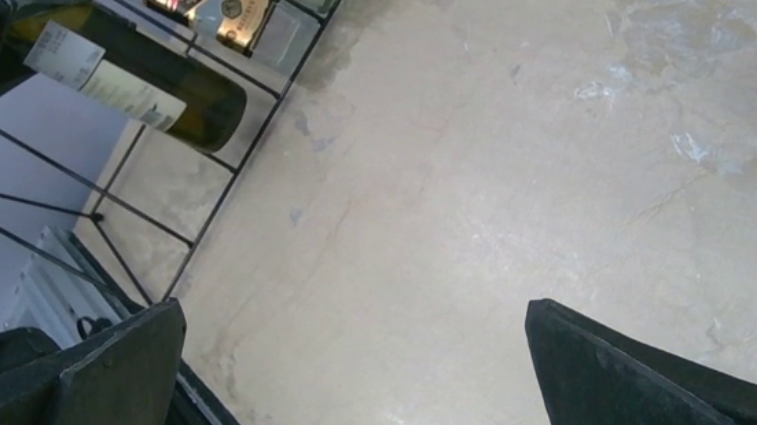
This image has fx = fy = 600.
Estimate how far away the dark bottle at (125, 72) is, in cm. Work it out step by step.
Real size ≈ 6.6 cm
Edges: (110, 105), (144, 34)
Size in the image = √((144 - 110)² + (105 - 34)²) = 79 px
Depth = focal length × real size / size in the image = 600 × 6.6 / 79 = 50.1 cm
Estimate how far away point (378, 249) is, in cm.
49.0
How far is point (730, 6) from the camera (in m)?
0.388
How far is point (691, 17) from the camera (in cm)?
40.1
